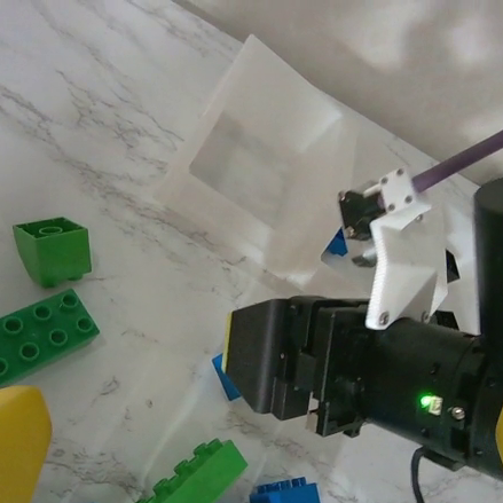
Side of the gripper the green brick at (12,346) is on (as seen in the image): left
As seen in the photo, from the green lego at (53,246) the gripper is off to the right.
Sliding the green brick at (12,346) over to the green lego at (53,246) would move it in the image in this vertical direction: up.
